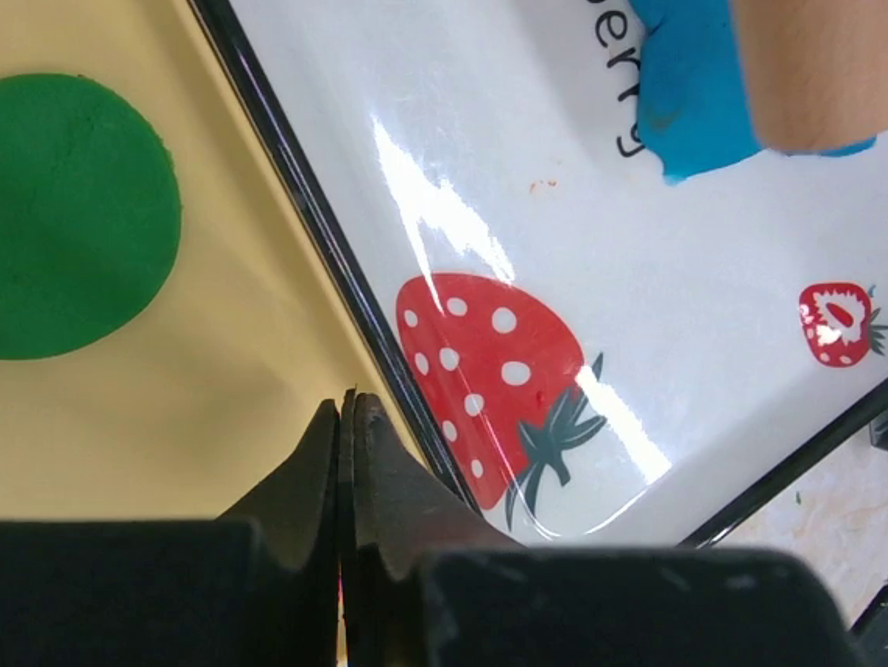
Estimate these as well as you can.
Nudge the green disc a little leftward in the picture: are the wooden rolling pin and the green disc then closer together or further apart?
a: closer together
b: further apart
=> b: further apart
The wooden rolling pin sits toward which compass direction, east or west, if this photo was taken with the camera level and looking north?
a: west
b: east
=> b: east
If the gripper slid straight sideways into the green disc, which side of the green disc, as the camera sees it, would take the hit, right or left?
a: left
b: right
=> b: right
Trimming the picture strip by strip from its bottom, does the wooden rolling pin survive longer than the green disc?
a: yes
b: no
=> a: yes
